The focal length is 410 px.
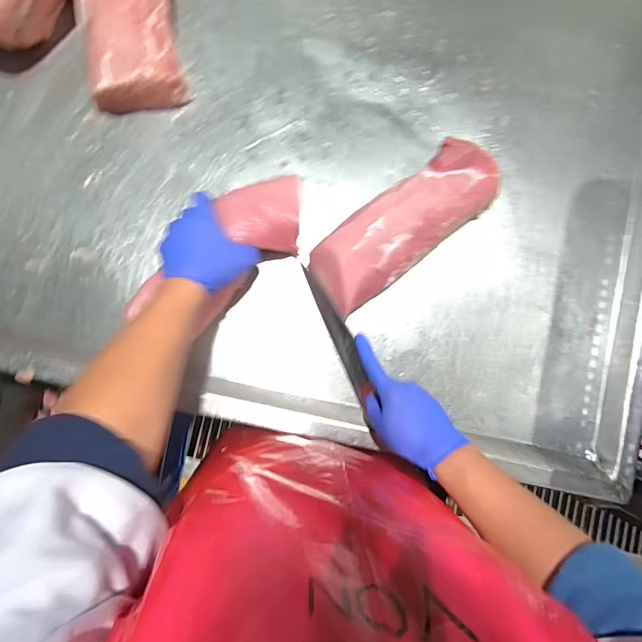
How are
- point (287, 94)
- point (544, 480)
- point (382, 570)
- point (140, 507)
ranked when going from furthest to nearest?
point (287, 94) > point (544, 480) > point (140, 507) > point (382, 570)

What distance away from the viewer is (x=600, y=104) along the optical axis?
1.976 ft

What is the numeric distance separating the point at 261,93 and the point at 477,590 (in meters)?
0.629

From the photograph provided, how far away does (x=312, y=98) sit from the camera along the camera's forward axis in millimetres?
597

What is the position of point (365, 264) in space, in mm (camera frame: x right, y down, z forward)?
(59, -73, 531)

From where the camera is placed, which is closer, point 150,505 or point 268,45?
point 150,505

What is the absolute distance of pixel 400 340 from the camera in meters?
0.575

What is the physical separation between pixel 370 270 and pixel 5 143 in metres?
0.541

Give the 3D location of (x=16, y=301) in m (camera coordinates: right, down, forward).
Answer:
(-0.407, -0.026, 0.543)

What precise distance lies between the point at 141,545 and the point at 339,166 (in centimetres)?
51.2

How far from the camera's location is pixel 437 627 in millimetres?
217

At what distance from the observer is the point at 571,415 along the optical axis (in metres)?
0.580

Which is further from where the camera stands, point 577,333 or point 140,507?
point 577,333

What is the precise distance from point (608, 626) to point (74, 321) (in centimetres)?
64.7

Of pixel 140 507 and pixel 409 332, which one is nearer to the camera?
pixel 140 507

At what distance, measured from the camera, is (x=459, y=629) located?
8.49 inches

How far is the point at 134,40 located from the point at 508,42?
53.1cm

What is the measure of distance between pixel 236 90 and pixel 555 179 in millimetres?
486

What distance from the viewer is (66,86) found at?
582mm

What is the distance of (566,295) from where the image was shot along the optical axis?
1.954ft

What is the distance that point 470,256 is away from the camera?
1.951 ft

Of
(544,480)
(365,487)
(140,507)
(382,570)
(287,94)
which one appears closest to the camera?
(382,570)

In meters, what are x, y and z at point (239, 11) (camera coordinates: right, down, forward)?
(-0.119, -0.448, 0.589)
